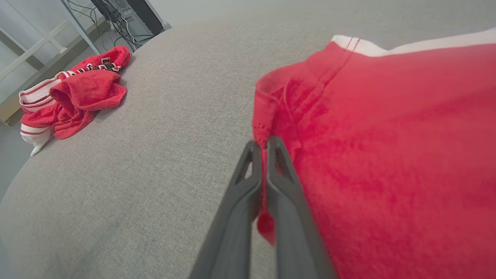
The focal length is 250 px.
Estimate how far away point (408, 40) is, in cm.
21.3
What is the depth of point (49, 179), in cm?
31.9
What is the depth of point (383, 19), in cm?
25.0
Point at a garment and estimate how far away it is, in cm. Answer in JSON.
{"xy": [61, 102], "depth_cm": 34.2}
